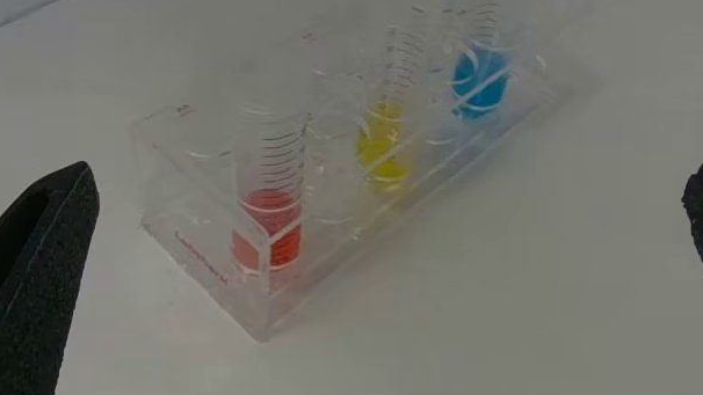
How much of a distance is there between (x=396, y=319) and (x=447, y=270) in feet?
0.127

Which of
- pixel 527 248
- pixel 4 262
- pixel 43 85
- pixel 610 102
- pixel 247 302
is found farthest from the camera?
pixel 610 102

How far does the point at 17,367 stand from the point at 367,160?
0.285 m

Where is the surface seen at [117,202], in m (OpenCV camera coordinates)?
(-0.117, 0.002, 0.371)

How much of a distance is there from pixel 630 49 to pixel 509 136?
0.124 m

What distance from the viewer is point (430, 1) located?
497mm

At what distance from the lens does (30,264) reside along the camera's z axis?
0.303ft

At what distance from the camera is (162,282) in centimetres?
34.8

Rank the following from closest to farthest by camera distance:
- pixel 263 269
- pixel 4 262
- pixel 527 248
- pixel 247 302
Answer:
pixel 4 262 → pixel 263 269 → pixel 247 302 → pixel 527 248

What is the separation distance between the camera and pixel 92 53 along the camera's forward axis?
430 millimetres

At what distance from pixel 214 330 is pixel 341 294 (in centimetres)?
6.2

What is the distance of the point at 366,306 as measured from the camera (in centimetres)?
35.2

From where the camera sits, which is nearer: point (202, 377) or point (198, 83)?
point (202, 377)

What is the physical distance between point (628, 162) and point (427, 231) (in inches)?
5.16

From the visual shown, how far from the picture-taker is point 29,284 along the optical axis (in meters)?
0.092

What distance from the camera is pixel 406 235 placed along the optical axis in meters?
0.380

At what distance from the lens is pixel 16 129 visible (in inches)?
15.43

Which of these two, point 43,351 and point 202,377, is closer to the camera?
point 43,351

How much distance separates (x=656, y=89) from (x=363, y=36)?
18.4 centimetres

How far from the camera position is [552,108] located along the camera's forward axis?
44.8 centimetres

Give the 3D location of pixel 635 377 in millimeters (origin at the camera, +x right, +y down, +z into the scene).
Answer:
(130, 82, 345)

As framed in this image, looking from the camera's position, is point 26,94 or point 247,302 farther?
point 26,94

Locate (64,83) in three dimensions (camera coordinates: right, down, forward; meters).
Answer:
(-0.161, -0.063, 0.414)
